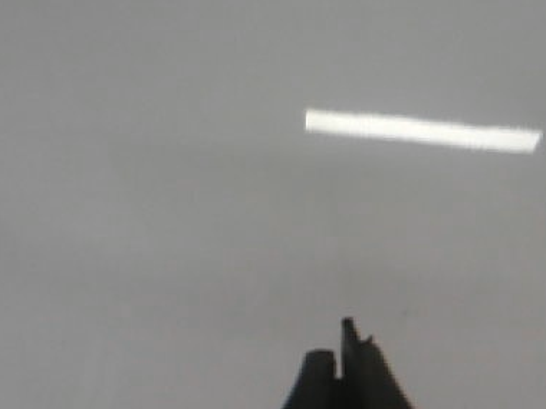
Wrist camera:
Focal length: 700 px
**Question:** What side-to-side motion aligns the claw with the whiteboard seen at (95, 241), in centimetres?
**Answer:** left by 13.2

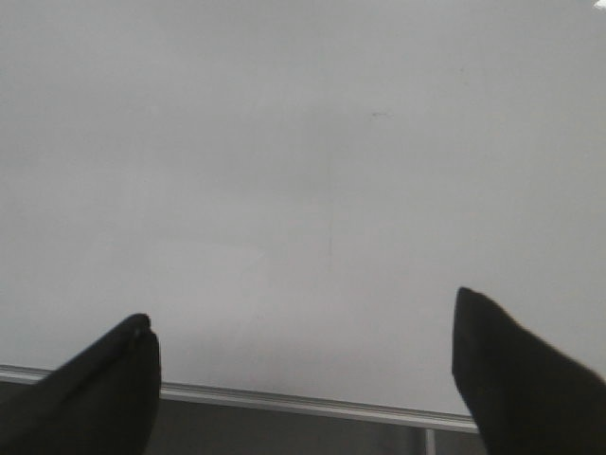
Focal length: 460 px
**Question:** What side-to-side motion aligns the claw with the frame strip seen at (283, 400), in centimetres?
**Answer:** left by 1.6

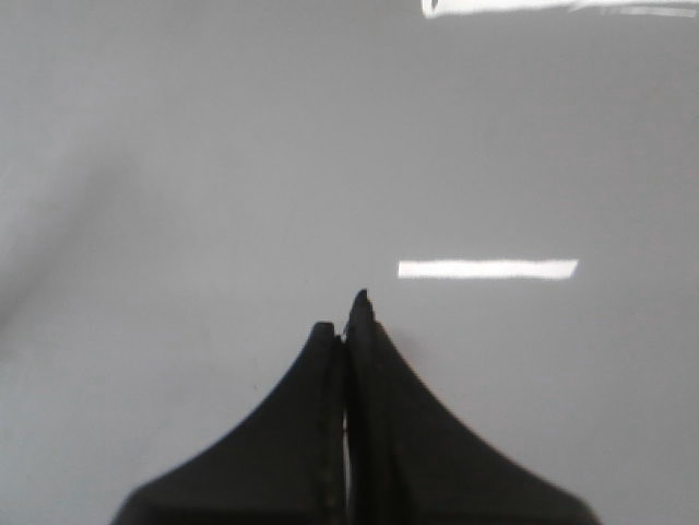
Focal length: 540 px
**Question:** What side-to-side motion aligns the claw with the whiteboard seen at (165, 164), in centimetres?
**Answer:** left by 14.8

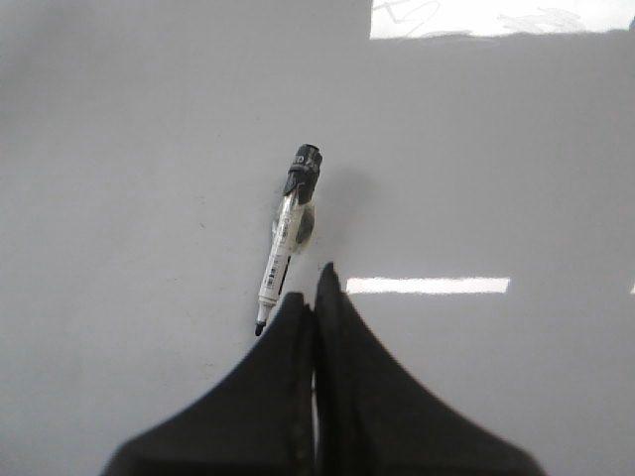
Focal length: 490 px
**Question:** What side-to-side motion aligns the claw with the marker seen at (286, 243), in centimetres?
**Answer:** left by 1.9

